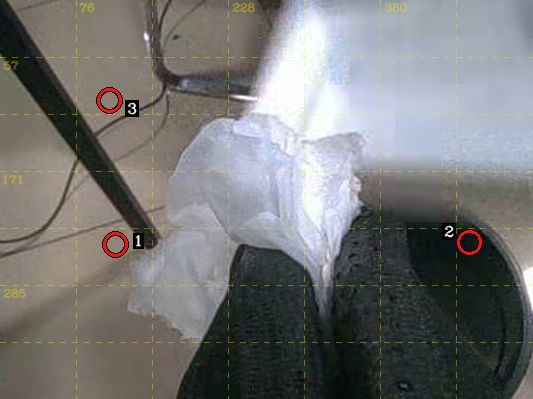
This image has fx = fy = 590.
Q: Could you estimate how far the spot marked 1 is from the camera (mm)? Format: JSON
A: {"estimate_mm": 846}
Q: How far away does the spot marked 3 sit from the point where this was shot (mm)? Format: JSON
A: {"estimate_mm": 967}
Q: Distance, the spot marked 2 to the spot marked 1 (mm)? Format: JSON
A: {"estimate_mm": 501}
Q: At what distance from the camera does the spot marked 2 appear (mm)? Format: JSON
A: {"estimate_mm": 566}
